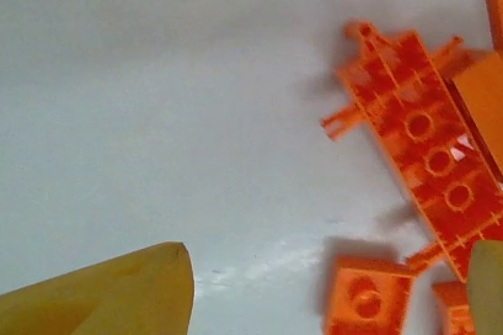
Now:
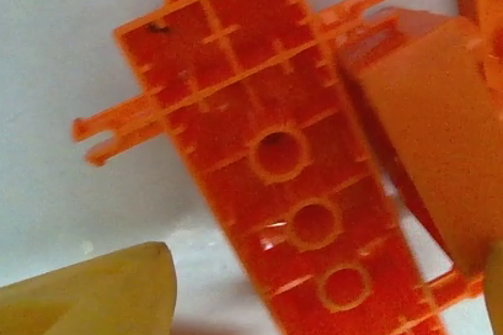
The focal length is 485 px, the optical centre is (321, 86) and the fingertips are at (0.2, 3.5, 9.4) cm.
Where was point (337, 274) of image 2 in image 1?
[454, 189]
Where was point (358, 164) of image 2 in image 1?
[459, 128]
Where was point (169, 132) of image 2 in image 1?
[367, 119]
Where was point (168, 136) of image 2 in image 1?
[367, 122]
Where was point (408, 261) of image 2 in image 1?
[492, 179]
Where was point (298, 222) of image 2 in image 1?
[431, 162]
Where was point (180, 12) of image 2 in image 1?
[370, 62]
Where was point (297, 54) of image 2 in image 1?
[423, 75]
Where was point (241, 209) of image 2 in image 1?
[404, 157]
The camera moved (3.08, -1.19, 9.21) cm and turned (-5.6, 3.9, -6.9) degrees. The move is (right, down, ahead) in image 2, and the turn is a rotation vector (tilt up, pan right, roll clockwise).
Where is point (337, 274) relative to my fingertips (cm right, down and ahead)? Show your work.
In image 1: (454, 189)
Lens distortion: small
Without the rotation = (454, 189) rotated by (5.6, -3.9, 6.9) degrees = (407, 152)
Shift in y = 152 - 274 = -122 px
Pixels from centre = 152 - 86 = 66 px
Depth = (focal length * move down - pixels from centre * move ahead) / shift = (485 * (-1.19) - 66 * 9.21) / (-122) = (-577.15 - 607.86) / (-122) = -1185.01 / (-122) = 9.7 cm
Right of the camera = (x - centre x) * depth / focal length = (337 - 321) * 9.7 / 485 = 0.3 cm
Down from the camera = (y - centre y) * depth / focal length = (274 - 86) * 9.7 / 485 = 3.8 cm
From the fingertips = (right, down, depth) - fingertips = (0.3, 3.8, 9.7) - (0.2, 3.5, 9.4) = (0.1, 0.3, 0.3) cm
Between the fingers? yes
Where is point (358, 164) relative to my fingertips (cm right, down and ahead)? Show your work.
In image 1: (459, 128)
Lens distortion: small
Without the rotation = (459, 128) rotated by (5.6, -3.9, 6.9) degrees = (420, 94)
Shift in y = 94 - 164 = -70 px
Pixels from centre = 94 - 86 = 8 px
Depth = (focal length * move down - pixels from centre * move ahead) / shift = (485 * (-1.19) - 8 * 9.21) / (-70) = (-577.15 - 73.68) / (-70) = -650.83 / (-70) = 9.3 cm
Right of the camera = (x - centre x) * depth / focal length = (358 - 321) * 9.3 / 485 = 0.7 cm
Down from the camera = (y - centre y) * depth / focal length = (164 - 86) * 9.3 / 485 = 1.5 cm
From the fingertips = (right, down, depth) - fingertips = (0.7, 1.5, 9.3) - (0.2, 3.5, 9.4) = (0.5, -2.0, -0.1) cm
Between the fingers? no
